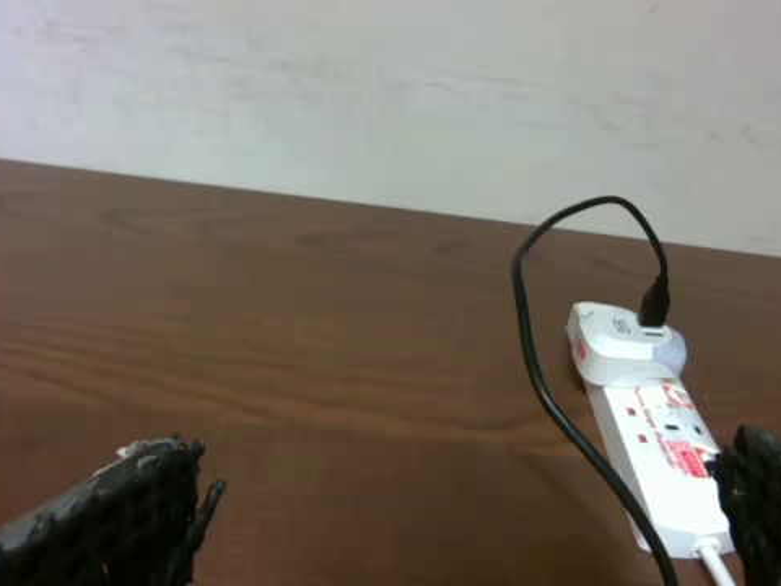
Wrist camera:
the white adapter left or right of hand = right
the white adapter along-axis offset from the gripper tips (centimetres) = 21.6
